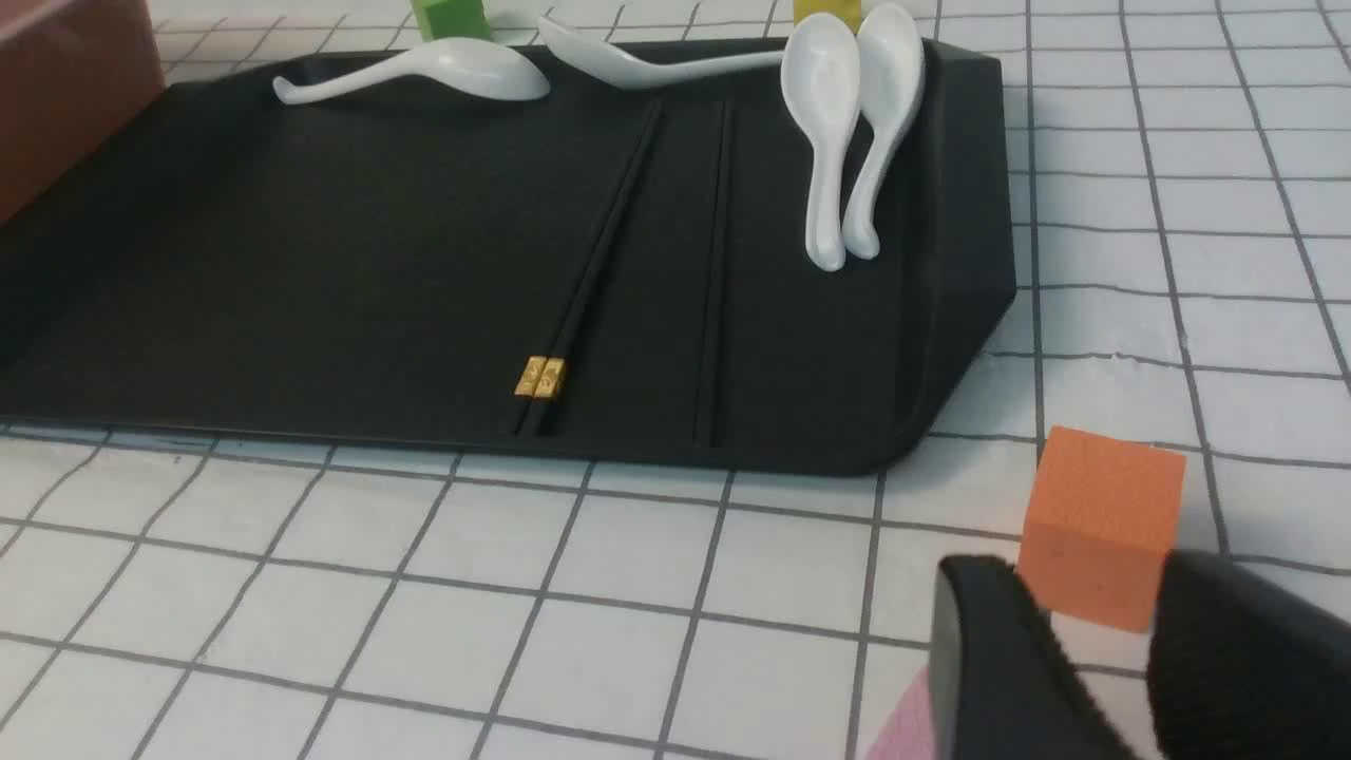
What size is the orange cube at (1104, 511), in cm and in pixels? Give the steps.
True size ≈ 4.8 cm
Endpoints: (1079, 618), (1122, 440)
Size in the image = √((1122 − 1079)² + (618 − 440)²) = 183 px
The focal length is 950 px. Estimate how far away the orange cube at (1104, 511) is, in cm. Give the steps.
Distance from the camera = focal length × true size / size in the image = 950 × 4.8 / 183 = 24.9 cm
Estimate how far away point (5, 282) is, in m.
0.40
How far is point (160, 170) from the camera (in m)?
0.47
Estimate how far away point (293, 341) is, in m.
0.38
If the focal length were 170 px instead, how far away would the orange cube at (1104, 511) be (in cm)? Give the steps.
Distance from the camera = focal length × true size / size in the image = 170 × 4.8 / 183 = 4.5 cm
